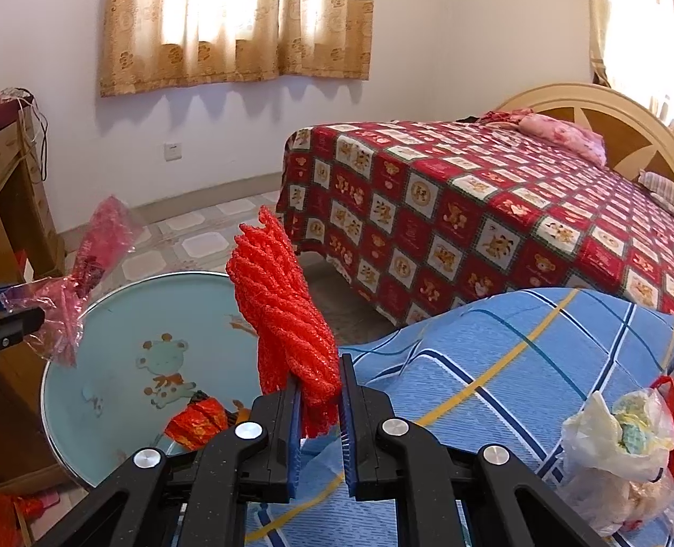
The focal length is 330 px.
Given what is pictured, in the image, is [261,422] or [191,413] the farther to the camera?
[191,413]

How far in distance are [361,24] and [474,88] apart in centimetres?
117.0

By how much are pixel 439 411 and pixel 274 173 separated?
1915 mm

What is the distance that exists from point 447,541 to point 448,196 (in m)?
0.661

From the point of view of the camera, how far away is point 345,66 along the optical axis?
172.4 cm

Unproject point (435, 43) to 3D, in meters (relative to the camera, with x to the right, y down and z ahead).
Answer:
(0.830, -1.878, 2.131)

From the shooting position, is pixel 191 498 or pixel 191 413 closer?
pixel 191 498

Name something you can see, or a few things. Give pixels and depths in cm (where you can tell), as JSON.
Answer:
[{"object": "basin", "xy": [105, 361], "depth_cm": 25.4}, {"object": "red quilt", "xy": [481, 212], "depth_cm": 58.6}, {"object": "red foam net", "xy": [282, 302]}, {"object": "blue checked cloth", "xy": [481, 361], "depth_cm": 22.0}]

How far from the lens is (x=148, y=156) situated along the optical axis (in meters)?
1.353

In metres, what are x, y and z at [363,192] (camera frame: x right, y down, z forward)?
(0.069, -0.206, 0.829)

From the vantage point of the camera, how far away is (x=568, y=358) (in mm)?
227

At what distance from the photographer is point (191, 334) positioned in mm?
321

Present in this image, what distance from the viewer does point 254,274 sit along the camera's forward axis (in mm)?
118

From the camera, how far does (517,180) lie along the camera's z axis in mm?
706

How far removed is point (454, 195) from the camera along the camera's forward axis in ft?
2.045

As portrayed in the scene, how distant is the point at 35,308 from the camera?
0.139 m

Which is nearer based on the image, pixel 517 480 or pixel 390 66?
pixel 517 480

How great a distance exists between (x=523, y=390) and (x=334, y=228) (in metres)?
0.825
